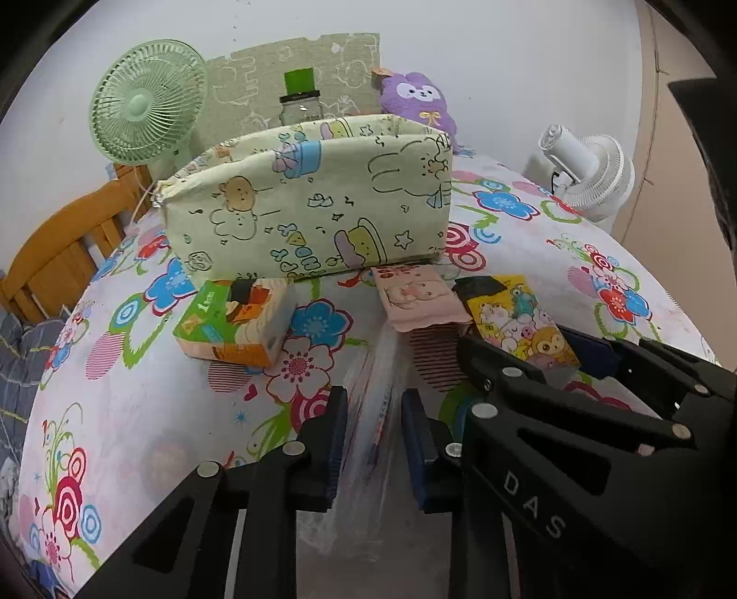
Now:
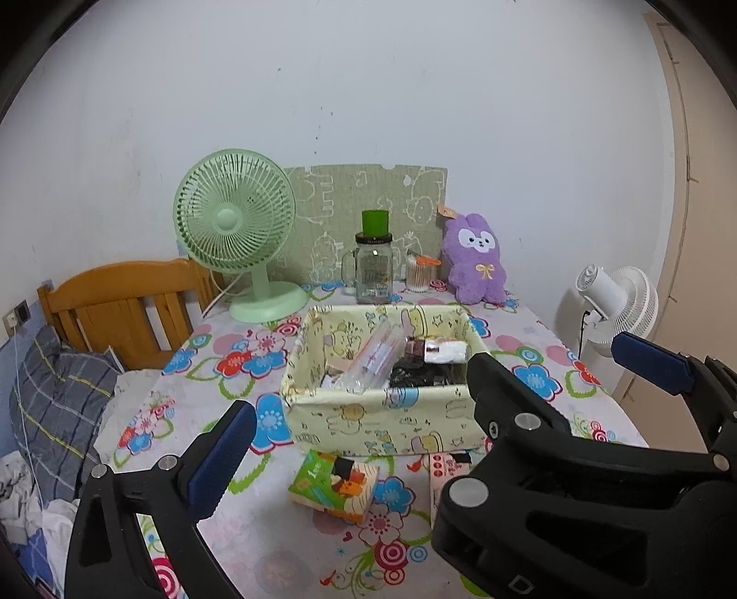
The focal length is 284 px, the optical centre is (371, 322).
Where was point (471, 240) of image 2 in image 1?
[411, 91]
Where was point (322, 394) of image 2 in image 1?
[196, 176]
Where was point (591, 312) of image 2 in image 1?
[560, 174]
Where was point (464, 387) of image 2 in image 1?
[388, 136]
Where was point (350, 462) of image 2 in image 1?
[253, 281]
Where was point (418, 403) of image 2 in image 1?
[324, 163]
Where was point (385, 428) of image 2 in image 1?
[291, 220]
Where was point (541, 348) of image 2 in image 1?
[505, 181]
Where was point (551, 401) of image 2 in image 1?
[528, 220]
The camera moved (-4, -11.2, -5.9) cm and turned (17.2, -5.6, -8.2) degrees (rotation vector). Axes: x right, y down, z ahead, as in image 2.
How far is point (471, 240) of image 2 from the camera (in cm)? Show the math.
Same point in image 1: (411, 91)
Lens distortion: too large to triangulate
Depth by eye ≈ 57.2 cm
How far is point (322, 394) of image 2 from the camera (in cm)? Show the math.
Same point in image 1: (196, 176)
Lens distortion: too large to triangulate
Depth by eye ≈ 21.6 cm
